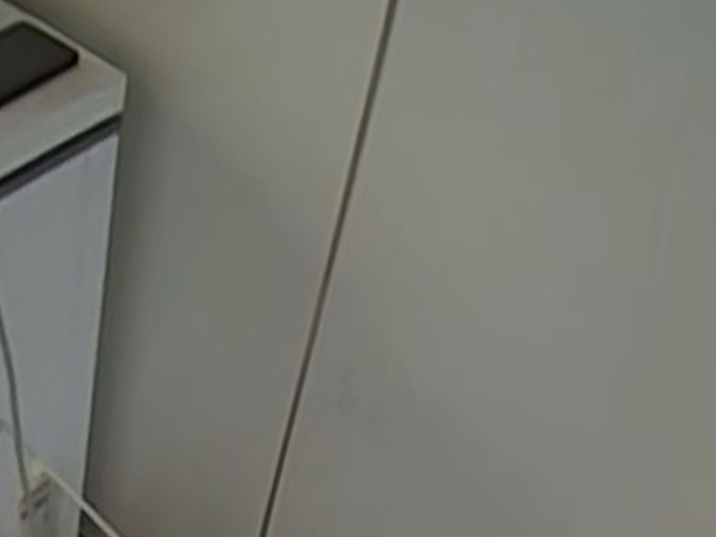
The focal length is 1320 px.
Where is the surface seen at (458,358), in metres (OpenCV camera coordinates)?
(0.096, 0.087, 1.274)

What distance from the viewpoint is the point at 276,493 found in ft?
5.01

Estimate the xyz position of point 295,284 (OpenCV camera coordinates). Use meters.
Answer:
(-0.067, 0.017, 1.391)

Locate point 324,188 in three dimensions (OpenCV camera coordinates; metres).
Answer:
(-0.033, -0.078, 1.288)

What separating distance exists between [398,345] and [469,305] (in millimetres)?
117

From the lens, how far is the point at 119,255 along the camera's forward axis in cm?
160.1

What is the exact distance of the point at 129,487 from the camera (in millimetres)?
1677

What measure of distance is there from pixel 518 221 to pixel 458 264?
11.3 cm

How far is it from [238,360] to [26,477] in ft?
0.90

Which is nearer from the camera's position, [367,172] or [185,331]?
[367,172]

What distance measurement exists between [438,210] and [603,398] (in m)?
0.22

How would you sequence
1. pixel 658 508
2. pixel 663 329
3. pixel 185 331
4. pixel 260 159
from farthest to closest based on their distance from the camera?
pixel 185 331, pixel 260 159, pixel 658 508, pixel 663 329

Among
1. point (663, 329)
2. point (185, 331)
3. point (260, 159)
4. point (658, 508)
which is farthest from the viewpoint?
point (185, 331)

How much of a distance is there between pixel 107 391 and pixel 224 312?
26.4cm

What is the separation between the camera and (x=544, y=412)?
1225 mm

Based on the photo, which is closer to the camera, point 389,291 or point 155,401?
point 389,291

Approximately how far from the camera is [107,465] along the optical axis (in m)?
1.69

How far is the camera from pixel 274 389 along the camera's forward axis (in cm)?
146.9

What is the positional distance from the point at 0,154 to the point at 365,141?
332mm

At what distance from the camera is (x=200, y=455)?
1.58 metres

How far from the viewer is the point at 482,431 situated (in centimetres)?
130.1

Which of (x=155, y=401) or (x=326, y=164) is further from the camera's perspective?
(x=155, y=401)

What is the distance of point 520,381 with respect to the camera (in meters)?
1.22
